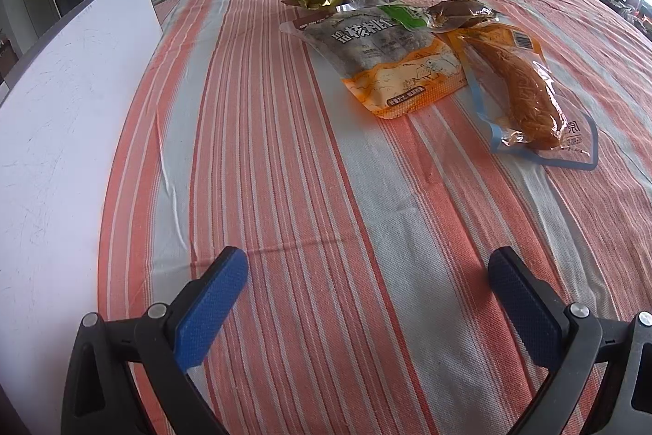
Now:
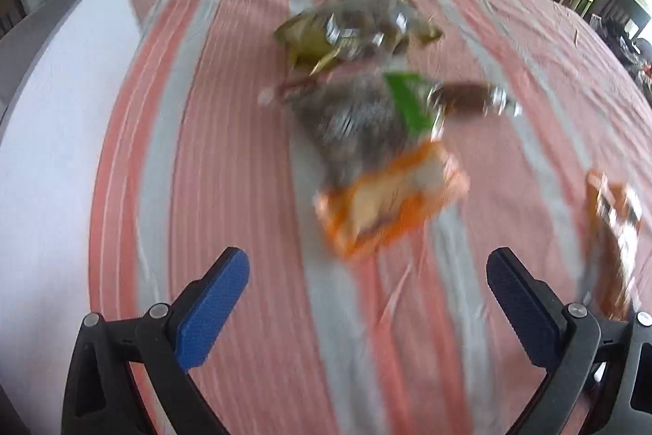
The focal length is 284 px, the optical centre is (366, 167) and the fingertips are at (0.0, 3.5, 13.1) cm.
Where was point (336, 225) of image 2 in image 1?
[365, 94]
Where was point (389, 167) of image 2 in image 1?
[405, 57]
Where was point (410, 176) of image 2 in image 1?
[427, 63]
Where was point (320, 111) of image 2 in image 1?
[333, 27]
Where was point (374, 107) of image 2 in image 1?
[381, 22]
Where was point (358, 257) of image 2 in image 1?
[392, 116]
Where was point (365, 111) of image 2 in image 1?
[374, 24]
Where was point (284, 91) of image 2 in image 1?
[300, 25]
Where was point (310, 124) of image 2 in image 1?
[326, 37]
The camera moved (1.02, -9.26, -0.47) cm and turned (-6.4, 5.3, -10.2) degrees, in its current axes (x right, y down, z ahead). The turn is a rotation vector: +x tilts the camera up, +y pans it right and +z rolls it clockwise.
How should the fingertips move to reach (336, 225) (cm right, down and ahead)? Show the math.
Match in image 1: (365, 94)
Lens distortion: small
Corrected for the turn = (365, 94) rotated by (6.4, -5.3, 10.2) degrees = (355, 58)
Shift in y = 58 - 225 = -167 px
Pixels from centre = 58 - 167 = -109 px
Depth = (focal length × move down - pixels from centre × move ahead) / shift = (284 × (-9.26) - (-109) × (-0.47)) / (-167) = (-2629.84 - 51.23) / (-167) = -2681.07 / (-167) = 16.1 cm
Right of the camera = (x - centre x) × depth / focal length = (336 - 366) × 16.1 / 284 = -1.7 cm
Down from the camera = (y - centre y) × depth / focal length = (225 - 167) × 16.1 / 284 = 3.3 cm
From the fingertips = (right, down, depth) - fingertips = (-1.7, 3.3, 16.1) - (0.0, 3.5, 13.1) = (-1.7, -0.2, 3.0) cm
Between the fingers? no
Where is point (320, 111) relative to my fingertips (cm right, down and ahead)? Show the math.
Match in image 1: (333, 27)
Lens distortion: too large to triangulate
Depth by eye ≈ 18.2 cm
Right of the camera = (x - centre x) × depth / focal length = (320 - 366) × 18.2 / 284 = -2.9 cm
Down from the camera = (y - centre y) × depth / focal length = (111 - 167) × 18.2 / 284 = -3.6 cm
From the fingertips = (right, down, depth) - fingertips = (-2.9, -3.6, 18.2) - (0.0, 3.5, 13.1) = (-2.9, -7.1, 5.1) cm
Between the fingers? no
